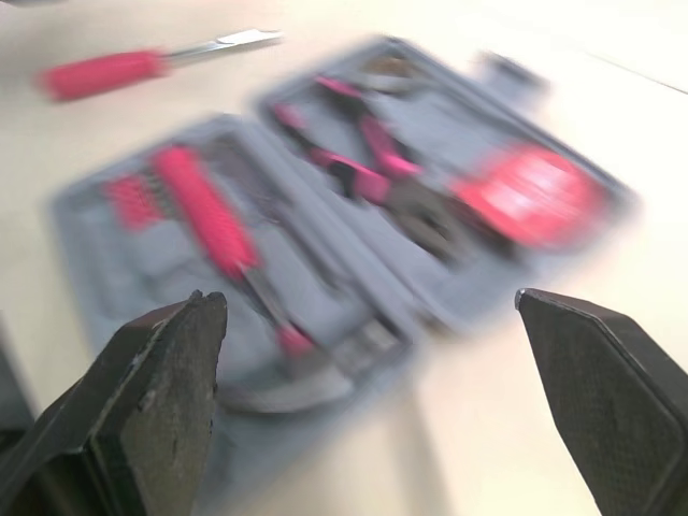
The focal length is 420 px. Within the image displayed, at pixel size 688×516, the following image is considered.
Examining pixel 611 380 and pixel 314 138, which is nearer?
pixel 611 380

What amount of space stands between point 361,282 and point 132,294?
4.41 inches

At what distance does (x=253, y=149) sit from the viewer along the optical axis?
0.243 m

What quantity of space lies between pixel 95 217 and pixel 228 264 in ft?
0.314

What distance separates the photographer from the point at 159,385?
2.46 inches

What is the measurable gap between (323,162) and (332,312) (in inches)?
3.63

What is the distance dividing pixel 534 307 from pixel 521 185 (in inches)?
5.32

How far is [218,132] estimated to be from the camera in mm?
257

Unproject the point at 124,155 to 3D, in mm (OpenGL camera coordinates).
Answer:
(-145, 71, -282)

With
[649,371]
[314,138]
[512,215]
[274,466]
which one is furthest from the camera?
[314,138]

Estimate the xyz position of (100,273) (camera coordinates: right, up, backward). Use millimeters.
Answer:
(-122, -6, -214)

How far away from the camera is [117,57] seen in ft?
1.039

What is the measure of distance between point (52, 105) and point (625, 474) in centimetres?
39.9

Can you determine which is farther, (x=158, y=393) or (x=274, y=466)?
(x=274, y=466)

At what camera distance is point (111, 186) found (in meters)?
0.246

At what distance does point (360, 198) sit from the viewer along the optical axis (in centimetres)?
22.2

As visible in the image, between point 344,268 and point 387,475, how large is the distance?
89 millimetres

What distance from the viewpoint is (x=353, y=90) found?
0.874 ft

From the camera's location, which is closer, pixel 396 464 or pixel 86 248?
pixel 396 464

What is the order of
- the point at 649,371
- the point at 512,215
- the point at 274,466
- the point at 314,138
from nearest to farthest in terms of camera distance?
the point at 649,371
the point at 274,466
the point at 512,215
the point at 314,138

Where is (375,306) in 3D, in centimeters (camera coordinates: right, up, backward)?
(1.5, -2.0, -18.7)

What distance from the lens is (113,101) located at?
1.043 ft

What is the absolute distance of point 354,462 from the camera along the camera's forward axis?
166 millimetres
